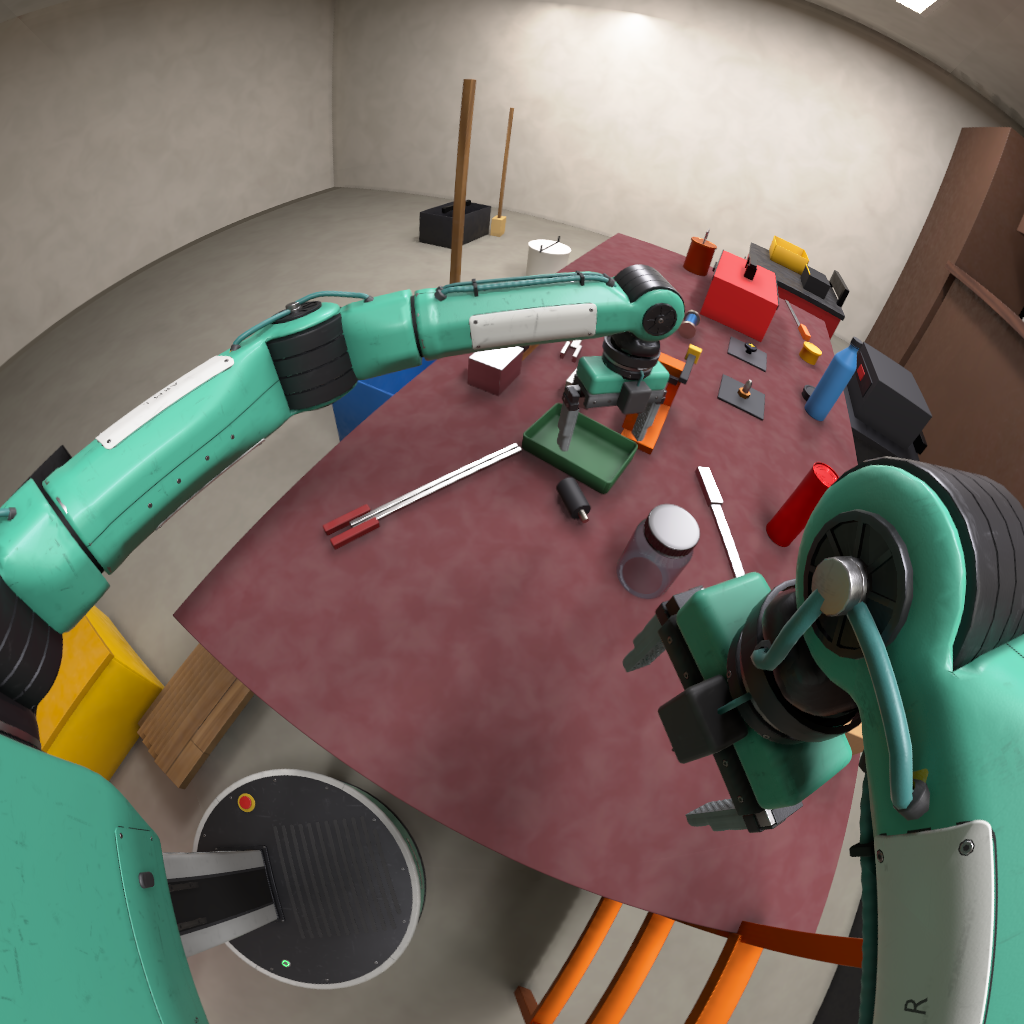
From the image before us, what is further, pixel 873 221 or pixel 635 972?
pixel 873 221

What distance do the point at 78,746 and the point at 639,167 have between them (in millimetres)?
5604

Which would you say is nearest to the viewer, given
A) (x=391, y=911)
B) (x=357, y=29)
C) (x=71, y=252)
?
(x=391, y=911)

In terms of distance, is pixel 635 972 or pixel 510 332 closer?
pixel 510 332

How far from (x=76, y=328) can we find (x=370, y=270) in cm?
289.1

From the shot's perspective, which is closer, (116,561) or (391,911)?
(116,561)

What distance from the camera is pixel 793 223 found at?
3188 millimetres

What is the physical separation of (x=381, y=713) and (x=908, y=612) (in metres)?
0.554

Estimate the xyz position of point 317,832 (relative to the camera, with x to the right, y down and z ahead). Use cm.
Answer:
(-44.6, 73.5, 79.7)

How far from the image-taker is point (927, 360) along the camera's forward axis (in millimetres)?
2061

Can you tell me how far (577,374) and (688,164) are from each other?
4.541m

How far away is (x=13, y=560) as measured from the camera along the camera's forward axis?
0.170 metres

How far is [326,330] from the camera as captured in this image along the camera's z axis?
379mm

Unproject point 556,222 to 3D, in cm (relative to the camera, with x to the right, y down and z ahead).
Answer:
(49.8, -323.8, 437.3)

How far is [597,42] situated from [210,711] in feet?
18.517

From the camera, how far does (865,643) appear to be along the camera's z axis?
0.274ft

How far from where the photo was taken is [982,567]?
0.212 feet

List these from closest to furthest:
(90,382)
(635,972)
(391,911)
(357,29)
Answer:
(635,972), (391,911), (90,382), (357,29)

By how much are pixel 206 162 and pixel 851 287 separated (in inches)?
277.28

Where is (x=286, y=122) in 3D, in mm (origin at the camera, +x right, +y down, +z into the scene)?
(-2846, -4915, 3744)

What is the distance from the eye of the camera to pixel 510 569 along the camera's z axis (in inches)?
26.19

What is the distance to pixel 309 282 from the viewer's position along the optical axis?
114.95 inches

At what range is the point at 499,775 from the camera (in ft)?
1.585
